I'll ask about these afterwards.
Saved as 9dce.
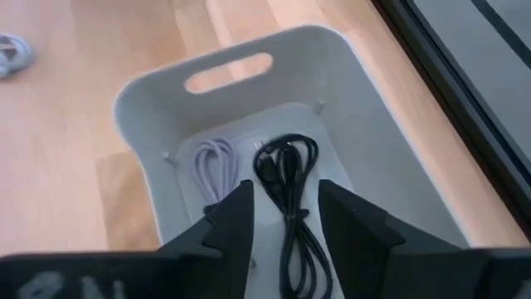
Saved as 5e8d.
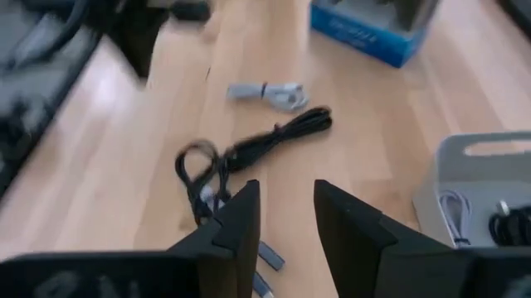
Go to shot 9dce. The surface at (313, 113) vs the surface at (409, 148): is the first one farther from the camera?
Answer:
yes
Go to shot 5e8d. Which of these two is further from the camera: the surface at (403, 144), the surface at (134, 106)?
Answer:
the surface at (134, 106)
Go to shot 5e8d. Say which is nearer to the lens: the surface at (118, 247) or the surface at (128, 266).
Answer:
the surface at (128, 266)
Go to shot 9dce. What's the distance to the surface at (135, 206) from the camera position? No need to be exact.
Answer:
20 cm
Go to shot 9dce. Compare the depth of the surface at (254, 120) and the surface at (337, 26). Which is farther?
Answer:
the surface at (337, 26)
